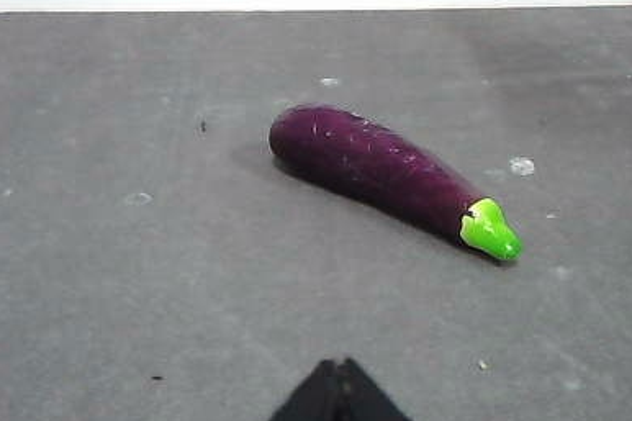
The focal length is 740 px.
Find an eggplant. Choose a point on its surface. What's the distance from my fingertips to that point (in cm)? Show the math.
Where the fingertips would meet: pixel (342, 412), depth ≈ 12.3 cm
Eggplant: pixel (390, 176), depth ≈ 39.7 cm
Forward = object depth − fingertip depth = 39.7 − 12.3 = 27.4 cm
Right of the fingertips ≈ 2.8 cm
Down from the fingertips ≈ -6.1 cm
Straight-line distance = √(forward² + right² + down²) = √(27.4² + 2.8² + (-6.1)²) = 28.2 cm
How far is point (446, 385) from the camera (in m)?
0.302
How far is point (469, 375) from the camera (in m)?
0.307
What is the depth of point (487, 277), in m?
0.364
